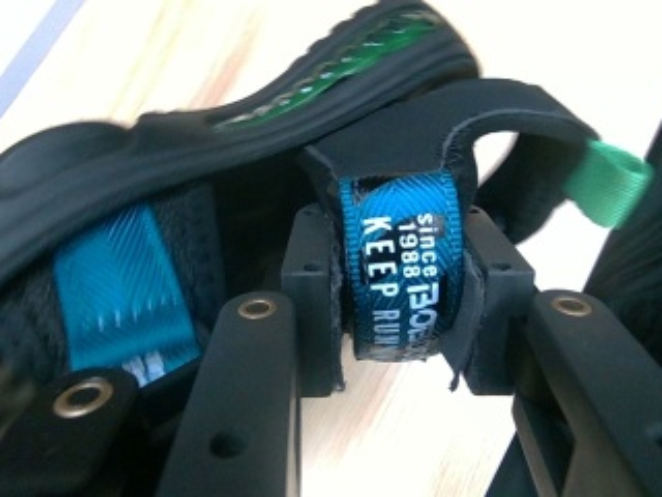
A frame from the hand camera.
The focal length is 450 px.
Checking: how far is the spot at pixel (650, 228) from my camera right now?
10.6 inches
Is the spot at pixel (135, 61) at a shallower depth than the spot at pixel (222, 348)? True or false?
False
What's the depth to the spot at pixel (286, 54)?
8.1 inches
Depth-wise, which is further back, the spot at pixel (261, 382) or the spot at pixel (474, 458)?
The spot at pixel (474, 458)
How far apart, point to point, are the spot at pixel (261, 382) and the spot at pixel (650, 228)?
11.7 inches
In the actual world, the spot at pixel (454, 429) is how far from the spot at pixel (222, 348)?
5.6 inches
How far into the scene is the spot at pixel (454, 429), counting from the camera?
7.1 inches
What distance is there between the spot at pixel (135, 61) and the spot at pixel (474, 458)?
8.9 inches
